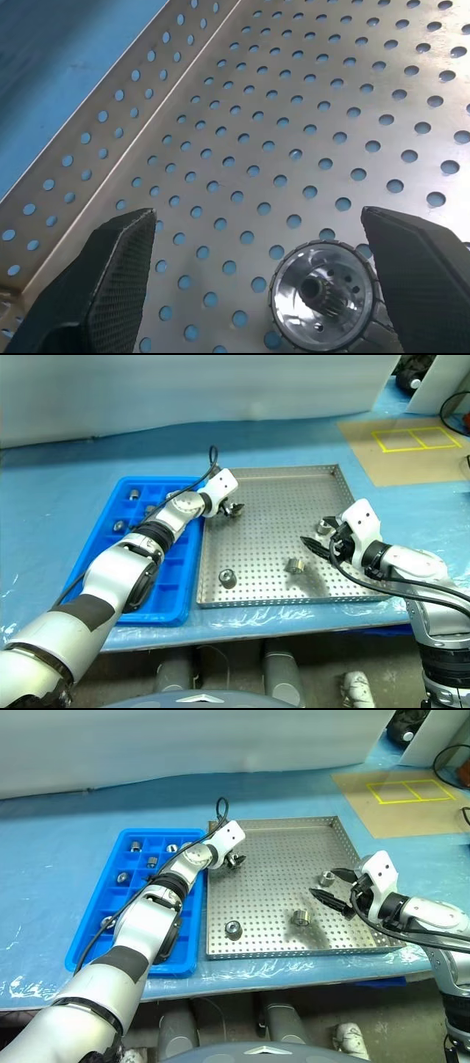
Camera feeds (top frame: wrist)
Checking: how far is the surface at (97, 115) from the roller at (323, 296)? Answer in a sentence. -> The distance is about 14.4 cm.
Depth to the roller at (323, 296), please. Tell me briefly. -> Roughly 10.0 cm.
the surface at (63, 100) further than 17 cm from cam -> yes
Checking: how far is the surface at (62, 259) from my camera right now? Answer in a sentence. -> It's about 17.3 cm away.
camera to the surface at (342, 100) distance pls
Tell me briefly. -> Around 16.7 cm.
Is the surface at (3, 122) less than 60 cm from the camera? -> yes
